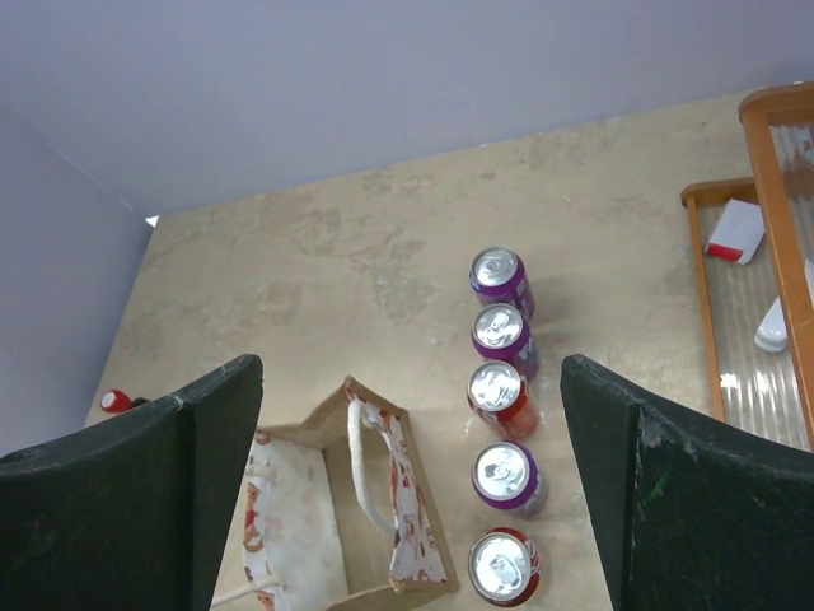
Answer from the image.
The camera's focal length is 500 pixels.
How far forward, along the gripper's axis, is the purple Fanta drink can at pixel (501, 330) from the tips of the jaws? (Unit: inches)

9.4 in.

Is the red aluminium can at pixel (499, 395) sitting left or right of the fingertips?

Right.

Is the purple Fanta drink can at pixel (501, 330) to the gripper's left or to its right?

Right.

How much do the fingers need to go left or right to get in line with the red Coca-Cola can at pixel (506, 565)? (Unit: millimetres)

Right 81 mm.

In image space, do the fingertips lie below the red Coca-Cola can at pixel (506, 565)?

No.

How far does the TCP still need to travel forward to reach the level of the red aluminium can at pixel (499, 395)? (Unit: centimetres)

17.0 cm.

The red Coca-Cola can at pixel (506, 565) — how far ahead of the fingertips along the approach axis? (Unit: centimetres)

1.8 cm.

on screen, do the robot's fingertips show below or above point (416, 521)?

Above.

